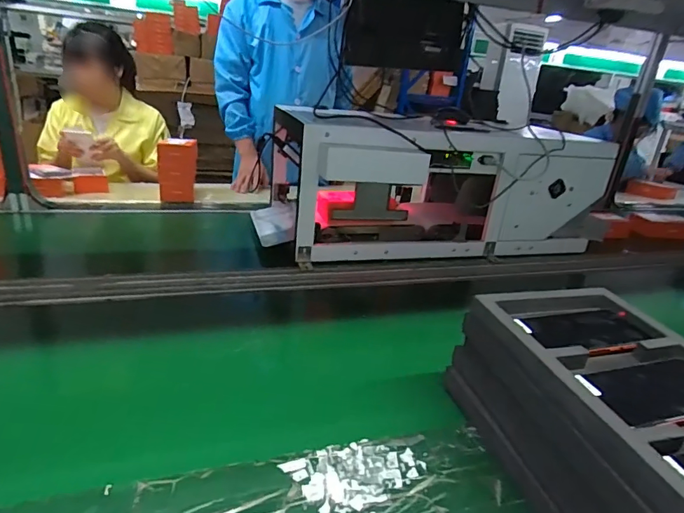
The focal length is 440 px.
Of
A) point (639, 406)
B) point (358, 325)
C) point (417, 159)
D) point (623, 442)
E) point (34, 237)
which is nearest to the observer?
point (623, 442)

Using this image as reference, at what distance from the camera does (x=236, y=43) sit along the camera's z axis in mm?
1591

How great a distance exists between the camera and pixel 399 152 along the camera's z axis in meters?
0.943

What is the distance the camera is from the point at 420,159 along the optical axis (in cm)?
95.5

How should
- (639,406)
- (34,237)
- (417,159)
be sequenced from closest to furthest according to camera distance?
1. (639,406)
2. (417,159)
3. (34,237)

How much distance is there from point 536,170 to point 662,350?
0.662 metres

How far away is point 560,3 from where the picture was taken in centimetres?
135.7

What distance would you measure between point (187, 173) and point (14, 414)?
84.3cm

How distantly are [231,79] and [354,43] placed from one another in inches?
21.70

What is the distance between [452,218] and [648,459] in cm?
88.8

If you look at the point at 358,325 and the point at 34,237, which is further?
the point at 34,237

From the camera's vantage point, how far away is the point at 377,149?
3.051 ft

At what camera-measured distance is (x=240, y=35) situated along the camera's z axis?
157.7 cm

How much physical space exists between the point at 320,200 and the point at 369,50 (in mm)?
519

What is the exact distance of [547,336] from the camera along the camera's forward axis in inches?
21.66

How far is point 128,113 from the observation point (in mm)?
1678

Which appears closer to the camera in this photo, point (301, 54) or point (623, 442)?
point (623, 442)

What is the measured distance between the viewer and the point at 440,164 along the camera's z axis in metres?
1.117

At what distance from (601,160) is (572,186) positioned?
11.7cm

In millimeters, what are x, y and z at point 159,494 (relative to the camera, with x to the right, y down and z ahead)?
(-187, 243, 453)

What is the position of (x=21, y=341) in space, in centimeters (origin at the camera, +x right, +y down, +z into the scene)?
(-91.7, 24.3, 126.8)

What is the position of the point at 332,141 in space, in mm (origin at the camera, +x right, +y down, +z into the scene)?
(-19, -242, 929)

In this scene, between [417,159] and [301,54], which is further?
[301,54]
